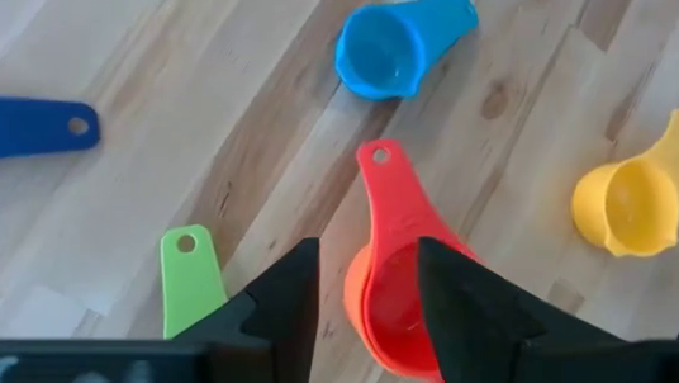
[request] Ranking the spot at pixel [525, 194] and the spot at pixel [22, 14] by distance from the camera, which comes out farther?
[reply] The spot at pixel [525, 194] sits farther back.
[request] How far away does the spot at pixel [599, 32] sit from the point where this was shot in inches?
[reply] Roughly 13.7 inches from the viewpoint.
[request] Camera-to-spot at pixel [156, 170] range in inches?
[reply] I'd estimate 10.1 inches.
[request] Okay, the spot at pixel [566, 126] versus the spot at pixel [321, 155]: which one's closer to the camera?
[reply] The nearer one is the spot at pixel [321, 155].
[request] What's the depth to the spot at pixel [215, 211] in inches?
[reply] I'd say 10.5 inches.
[request] distance between the spot at pixel [321, 155] and the spot at pixel [566, 126] in inches?
[reply] I'd say 8.2 inches.
